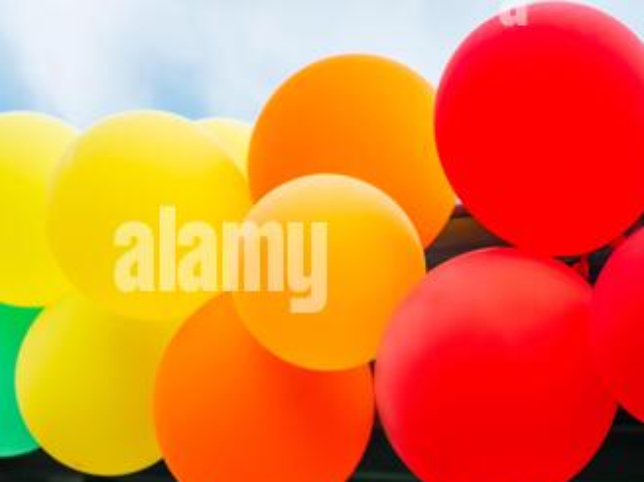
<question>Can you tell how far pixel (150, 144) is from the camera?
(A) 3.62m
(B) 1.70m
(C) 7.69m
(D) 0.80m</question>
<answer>(B) 1.70m</answer>
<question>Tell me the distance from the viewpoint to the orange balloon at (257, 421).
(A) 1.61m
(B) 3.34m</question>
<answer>(A) 1.61m</answer>
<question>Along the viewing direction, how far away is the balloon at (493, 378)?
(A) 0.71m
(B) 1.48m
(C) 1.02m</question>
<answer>(B) 1.48m</answer>
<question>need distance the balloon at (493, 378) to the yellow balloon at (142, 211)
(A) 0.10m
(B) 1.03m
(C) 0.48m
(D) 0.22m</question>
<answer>(C) 0.48m</answer>
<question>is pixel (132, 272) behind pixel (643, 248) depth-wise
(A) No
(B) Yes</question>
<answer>(B) Yes</answer>
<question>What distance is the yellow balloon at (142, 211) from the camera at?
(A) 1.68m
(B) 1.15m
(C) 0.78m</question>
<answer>(A) 1.68m</answer>
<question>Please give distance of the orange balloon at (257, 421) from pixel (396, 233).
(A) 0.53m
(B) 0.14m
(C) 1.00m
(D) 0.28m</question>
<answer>(D) 0.28m</answer>
